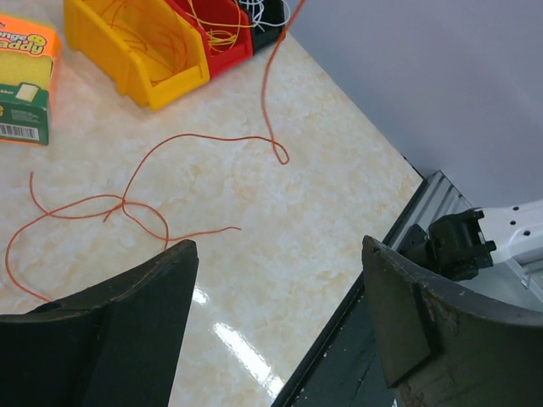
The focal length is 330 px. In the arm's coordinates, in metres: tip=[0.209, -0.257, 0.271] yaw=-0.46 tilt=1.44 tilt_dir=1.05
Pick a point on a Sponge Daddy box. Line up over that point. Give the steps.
Sponge Daddy box: at (29, 42)
Going straight down, the gripper lands at: (166, 337)
Gap right in the image ≈ -0.208 m
Gap up in the image ≈ 0.266 m
Image right, in the arm's axes = (cos(yaw), sin(yaw)) = (cos(-0.46), sin(-0.46)) = (0.896, -0.444)
Image up, in the arm's axes = (-sin(yaw), cos(yaw)) = (0.444, 0.896)
Move = gap right × image right + gap up × image up = -0.208 × (0.896, -0.444) + 0.266 × (0.444, 0.896) = (-0.068, 0.331) m
Goal = tip + move = (0.209, -0.257) + (-0.068, 0.331) = (0.141, 0.074) m
Distance to move = √((-0.068)² + 0.331²) = 0.338 m
Lined up before moving (within 0.02 m)? 0.338 ≥ 0.02, so no
